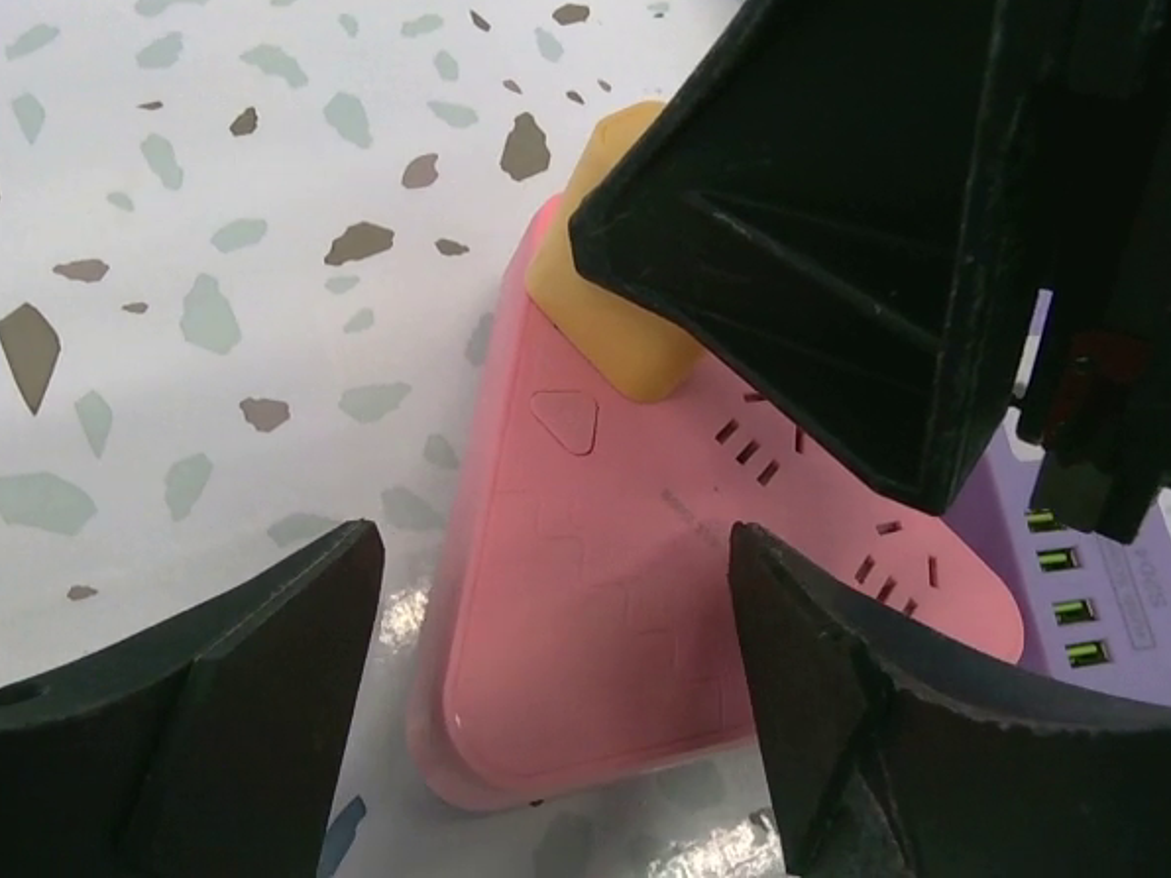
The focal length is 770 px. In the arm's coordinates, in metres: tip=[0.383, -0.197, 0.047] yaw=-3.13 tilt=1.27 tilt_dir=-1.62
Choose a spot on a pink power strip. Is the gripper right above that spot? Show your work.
Pink power strip: at (580, 653)
Spot straight below the gripper: (553, 539)
Offset right in the picture ≈ 0.004 m
Offset up in the picture ≈ -0.022 m
Picture right, in the arm's axes = (cos(yaw), sin(yaw)) = (cos(-3.13), sin(-3.13)) = (-1.000, -0.012)
Picture up, in the arm's axes = (-sin(yaw), cos(yaw)) = (0.012, -1.000)
Move = offset right × picture right + offset up × picture up = 0.004 × (-1.000, -0.012) + (-0.022) × (0.012, -1.000) = (-0.004, 0.022) m
Goal = tip + move = (0.383, -0.197) + (-0.004, 0.022) = (0.379, -0.175) m
Length of the move = √((-0.004)² + 0.022²) = 0.022 m
Lined up (within 0.02 m)? 0.022 ≥ 0.02, so no
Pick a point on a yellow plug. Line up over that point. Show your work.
Yellow plug: at (647, 356)
Spot straight below the gripper: (553, 539)
Offset right in the picture ≈ 0.014 m
Offset up in the picture ≈ 0.033 m
Picture right, in the arm's axes = (cos(yaw), sin(yaw)) = (cos(-3.13), sin(-3.13)) = (-1.000, -0.012)
Picture up, in the arm's axes = (-sin(yaw), cos(yaw)) = (0.012, -1.000)
Move = offset right × picture right + offset up × picture up = 0.014 × (-1.000, -0.012) + 0.033 × (0.012, -1.000) = (-0.014, -0.033) m
Goal = tip + move = (0.383, -0.197) + (-0.014, -0.033) = (0.369, -0.230) m
Length of the move = √((-0.014)² + (-0.033)²) = 0.036 m
Lined up to begin with (within 0.02 m)? 0.036 ≥ 0.02, so no
